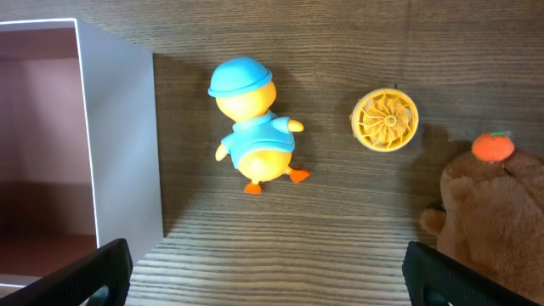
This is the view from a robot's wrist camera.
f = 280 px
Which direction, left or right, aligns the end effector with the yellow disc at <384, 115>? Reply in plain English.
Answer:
To line up with the yellow disc at <384, 115>, the gripper must shift right.
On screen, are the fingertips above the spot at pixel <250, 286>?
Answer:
Yes.
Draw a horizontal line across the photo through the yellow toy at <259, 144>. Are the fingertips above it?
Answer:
No.
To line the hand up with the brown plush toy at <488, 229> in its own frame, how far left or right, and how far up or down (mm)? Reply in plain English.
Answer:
The in-plane displacement from the gripper axis to the brown plush toy at <488, 229> amounts to 147 mm right and 53 mm down.
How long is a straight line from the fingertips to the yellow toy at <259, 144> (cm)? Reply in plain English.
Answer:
The yellow toy at <259, 144> is located 12.7 cm from the end effector's fingertips.
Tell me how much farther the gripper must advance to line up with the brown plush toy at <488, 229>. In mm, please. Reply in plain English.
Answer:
Along the tool axis, the brown plush toy at <488, 229> sits beyond the tool tip by 75 mm.
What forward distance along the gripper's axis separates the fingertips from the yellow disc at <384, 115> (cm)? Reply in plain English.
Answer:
Depth-wise, along the approach, the yellow disc at <384, 115> lies in front of the fingers by 14.0 cm.
